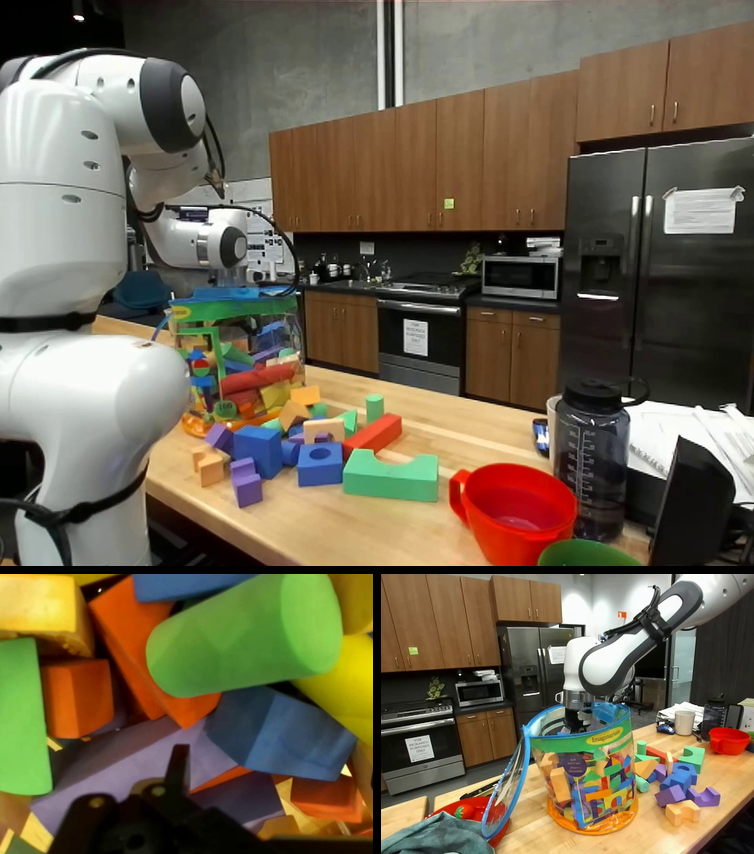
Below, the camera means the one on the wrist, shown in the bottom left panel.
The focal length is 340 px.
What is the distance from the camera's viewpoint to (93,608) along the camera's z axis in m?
0.147

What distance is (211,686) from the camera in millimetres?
136

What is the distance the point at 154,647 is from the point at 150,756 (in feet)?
0.206

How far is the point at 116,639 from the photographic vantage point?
15.3 centimetres

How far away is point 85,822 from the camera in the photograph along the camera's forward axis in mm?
98

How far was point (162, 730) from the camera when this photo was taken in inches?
7.32

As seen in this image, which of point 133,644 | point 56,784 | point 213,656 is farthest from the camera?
point 56,784

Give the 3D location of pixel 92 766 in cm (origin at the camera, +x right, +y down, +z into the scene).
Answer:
(-5.1, 2.9, 19.0)

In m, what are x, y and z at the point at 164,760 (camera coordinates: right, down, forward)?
(-0.012, 0.026, 0.186)

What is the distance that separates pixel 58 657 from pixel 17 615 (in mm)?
38

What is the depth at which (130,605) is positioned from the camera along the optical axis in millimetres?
150

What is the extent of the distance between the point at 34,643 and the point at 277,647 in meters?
0.110

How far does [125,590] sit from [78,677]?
0.158ft

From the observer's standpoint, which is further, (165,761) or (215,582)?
(165,761)

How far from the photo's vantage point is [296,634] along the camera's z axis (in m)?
0.097

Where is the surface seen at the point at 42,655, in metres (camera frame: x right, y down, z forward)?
(-0.072, -0.029, 0.178)

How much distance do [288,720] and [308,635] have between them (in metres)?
0.062

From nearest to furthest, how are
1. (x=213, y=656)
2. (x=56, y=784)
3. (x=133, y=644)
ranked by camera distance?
(x=213, y=656) → (x=133, y=644) → (x=56, y=784)

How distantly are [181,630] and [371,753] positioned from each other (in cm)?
11.7

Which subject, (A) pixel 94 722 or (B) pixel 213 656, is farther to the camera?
(A) pixel 94 722

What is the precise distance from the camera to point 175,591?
0.141 metres

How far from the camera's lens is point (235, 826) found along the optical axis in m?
0.088
